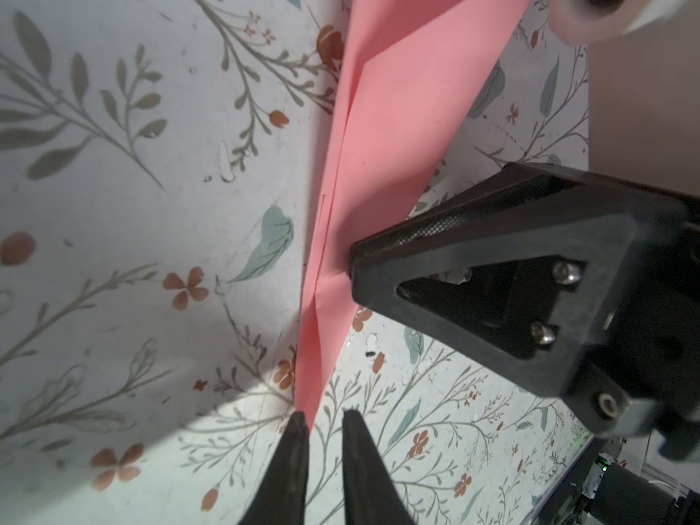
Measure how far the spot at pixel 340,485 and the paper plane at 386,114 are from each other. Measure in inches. around 6.2in
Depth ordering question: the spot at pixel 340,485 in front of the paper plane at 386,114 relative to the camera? nope
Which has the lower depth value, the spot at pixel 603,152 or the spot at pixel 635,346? the spot at pixel 635,346
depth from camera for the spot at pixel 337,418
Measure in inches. around 5.2in
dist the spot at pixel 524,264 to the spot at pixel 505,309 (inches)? around 0.7in
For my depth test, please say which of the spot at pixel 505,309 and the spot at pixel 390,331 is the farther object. the spot at pixel 390,331
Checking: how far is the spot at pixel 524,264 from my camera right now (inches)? around 4.2in
